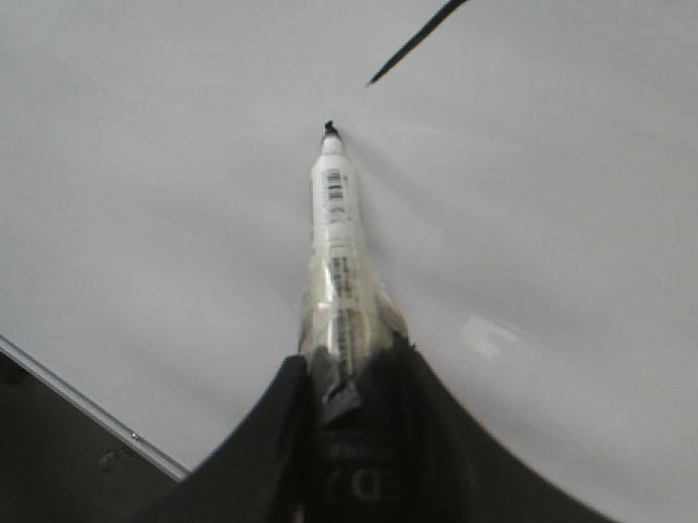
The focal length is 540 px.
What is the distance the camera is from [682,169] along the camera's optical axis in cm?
19.1

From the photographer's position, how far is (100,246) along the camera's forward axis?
0.304m

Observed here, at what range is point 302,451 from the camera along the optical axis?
3.04 inches

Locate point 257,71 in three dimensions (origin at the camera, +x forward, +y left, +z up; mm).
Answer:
(251, 41, 83)

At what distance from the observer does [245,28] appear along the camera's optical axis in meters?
0.252

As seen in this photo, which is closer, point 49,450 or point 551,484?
point 551,484

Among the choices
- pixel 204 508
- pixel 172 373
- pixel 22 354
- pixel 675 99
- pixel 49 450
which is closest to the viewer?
pixel 204 508

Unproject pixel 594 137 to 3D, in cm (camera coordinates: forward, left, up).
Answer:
(20.3, -9.4, 4.2)

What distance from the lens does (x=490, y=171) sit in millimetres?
218

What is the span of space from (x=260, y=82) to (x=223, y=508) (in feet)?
0.714

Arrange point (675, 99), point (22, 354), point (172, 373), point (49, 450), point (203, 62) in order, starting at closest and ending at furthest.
point (675, 99) → point (203, 62) → point (172, 373) → point (22, 354) → point (49, 450)

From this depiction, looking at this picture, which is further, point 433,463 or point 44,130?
point 44,130

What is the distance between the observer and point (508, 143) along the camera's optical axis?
0.215 metres

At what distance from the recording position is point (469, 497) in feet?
0.210

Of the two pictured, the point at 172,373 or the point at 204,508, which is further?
the point at 172,373

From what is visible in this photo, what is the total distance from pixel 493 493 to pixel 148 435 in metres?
0.335

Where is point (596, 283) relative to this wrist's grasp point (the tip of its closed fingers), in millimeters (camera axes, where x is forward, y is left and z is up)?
(88, -92, 19)

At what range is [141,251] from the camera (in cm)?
29.3

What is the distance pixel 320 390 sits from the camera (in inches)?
3.86

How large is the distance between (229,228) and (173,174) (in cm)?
4.1

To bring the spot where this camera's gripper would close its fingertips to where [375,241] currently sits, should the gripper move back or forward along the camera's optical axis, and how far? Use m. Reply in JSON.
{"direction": "forward", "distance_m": 0.128}

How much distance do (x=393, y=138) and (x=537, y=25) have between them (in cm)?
7.1

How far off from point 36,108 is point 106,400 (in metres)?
0.188

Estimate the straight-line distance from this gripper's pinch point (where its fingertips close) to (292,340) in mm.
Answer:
152

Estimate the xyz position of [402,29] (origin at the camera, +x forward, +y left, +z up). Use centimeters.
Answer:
(23.2, -2.5, 9.4)

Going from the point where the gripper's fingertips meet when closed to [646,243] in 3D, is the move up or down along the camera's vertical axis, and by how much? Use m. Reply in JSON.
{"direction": "up", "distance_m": 0.034}

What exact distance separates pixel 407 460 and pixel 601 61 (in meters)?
0.187
